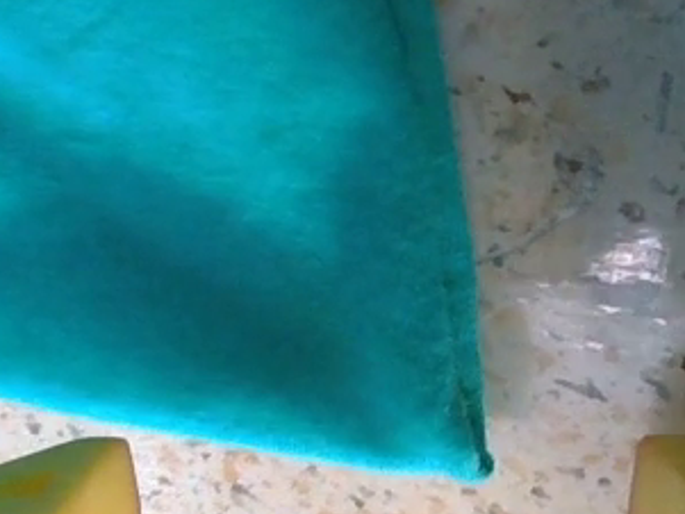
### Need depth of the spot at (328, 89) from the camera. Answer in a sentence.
I'd estimate 0.092 m.

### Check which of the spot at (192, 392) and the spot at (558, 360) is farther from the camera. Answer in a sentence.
The farther one is the spot at (192, 392).

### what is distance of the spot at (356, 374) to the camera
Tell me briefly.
Close to 0.108 m.

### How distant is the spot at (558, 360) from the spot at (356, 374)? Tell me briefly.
approx 0.024 m

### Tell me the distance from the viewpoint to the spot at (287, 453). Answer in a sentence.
It's 0.118 m away.

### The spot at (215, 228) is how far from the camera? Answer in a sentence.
The camera is 0.107 m from the spot at (215, 228).

